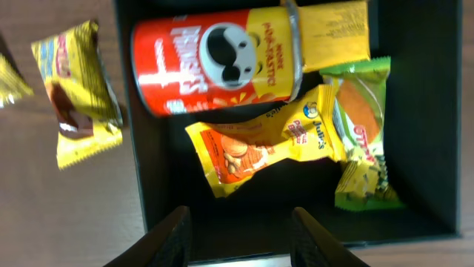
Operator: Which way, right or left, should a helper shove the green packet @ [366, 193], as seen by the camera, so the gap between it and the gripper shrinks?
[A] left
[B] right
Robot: [A]
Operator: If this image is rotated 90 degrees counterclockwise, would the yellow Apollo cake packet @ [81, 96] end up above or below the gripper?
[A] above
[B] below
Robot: [B]
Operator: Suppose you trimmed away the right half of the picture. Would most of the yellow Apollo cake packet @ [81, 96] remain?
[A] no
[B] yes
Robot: [B]
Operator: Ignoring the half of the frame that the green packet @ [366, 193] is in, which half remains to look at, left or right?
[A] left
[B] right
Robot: [A]
